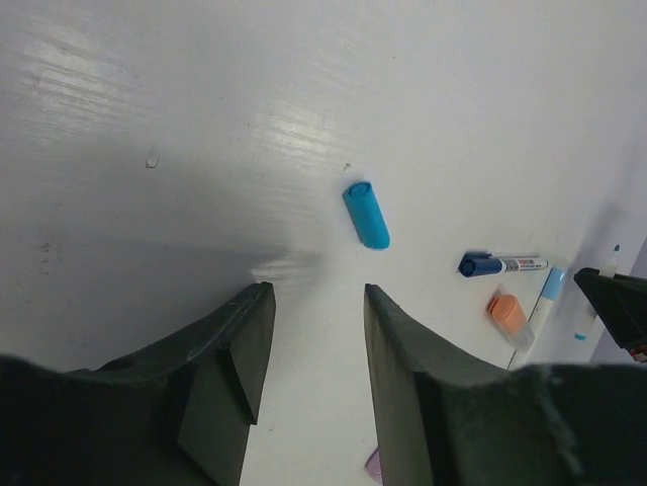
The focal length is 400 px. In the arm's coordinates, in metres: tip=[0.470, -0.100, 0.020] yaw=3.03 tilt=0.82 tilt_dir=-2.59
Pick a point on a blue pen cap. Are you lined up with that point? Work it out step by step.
Blue pen cap: pixel (360, 199)
Where the gripper would land if lowered vertically: (293, 275)
Gap right in the picture ≈ 0.029 m
Gap up in the picture ≈ 0.027 m
Picture right, in the arm's axes = (cos(yaw), sin(yaw)) = (cos(3.03), sin(3.03)) = (-0.994, 0.111)
Picture up, in the arm's axes = (-sin(yaw), cos(yaw)) = (-0.111, -0.994)
Move = gap right × picture right + gap up × picture up = 0.029 × (-0.994, 0.111) + 0.027 × (-0.111, -0.994) = (-0.032, -0.024) m
New position = tip + move = (0.470, -0.100) + (-0.032, -0.024) = (0.438, -0.124) m
Distance to move = √((-0.032)² + (-0.024)²) = 0.040 m
Lined up (within 0.02 m)? 0.040 ≥ 0.02, so no
